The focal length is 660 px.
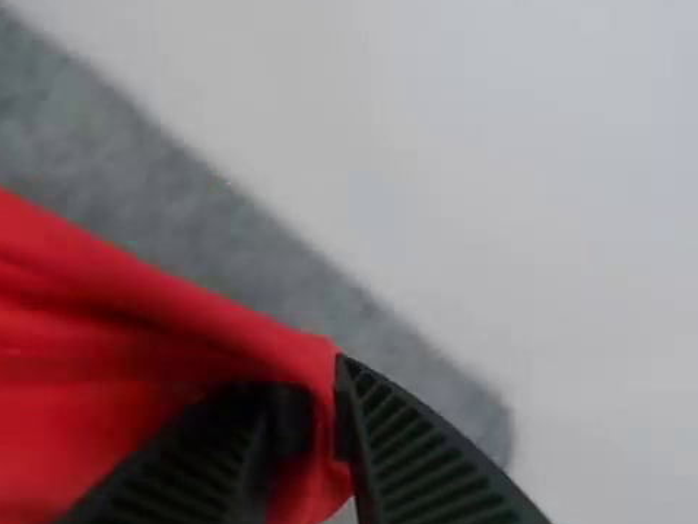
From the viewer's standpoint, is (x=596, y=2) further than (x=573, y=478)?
No

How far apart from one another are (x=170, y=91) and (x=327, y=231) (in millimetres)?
139

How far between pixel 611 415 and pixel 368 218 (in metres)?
0.272

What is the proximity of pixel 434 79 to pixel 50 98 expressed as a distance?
200mm

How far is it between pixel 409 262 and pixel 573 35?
0.191m

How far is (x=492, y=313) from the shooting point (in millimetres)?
501

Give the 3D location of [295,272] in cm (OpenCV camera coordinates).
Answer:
(-3.6, 0.7, 44.4)

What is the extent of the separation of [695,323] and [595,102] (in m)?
0.211

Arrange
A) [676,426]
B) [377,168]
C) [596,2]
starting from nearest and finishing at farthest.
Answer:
[596,2]
[377,168]
[676,426]

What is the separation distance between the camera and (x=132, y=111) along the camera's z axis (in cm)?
37.0

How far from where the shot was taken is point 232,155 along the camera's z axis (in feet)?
1.308

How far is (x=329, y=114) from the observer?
0.369 meters

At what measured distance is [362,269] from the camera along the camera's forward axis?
0.476 meters

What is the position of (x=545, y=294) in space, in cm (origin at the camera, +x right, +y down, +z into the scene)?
(14.0, 2.3, 47.7)

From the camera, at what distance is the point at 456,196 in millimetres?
413

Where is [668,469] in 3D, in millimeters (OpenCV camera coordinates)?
(246, 159, 523)

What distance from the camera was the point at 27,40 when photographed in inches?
13.02

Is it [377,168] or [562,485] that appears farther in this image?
[562,485]

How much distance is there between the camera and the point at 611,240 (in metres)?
0.427

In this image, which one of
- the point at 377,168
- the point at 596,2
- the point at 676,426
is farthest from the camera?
the point at 676,426

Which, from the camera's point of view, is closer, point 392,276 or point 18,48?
point 18,48

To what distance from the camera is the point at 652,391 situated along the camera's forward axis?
52.2 centimetres

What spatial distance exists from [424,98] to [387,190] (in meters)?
0.070
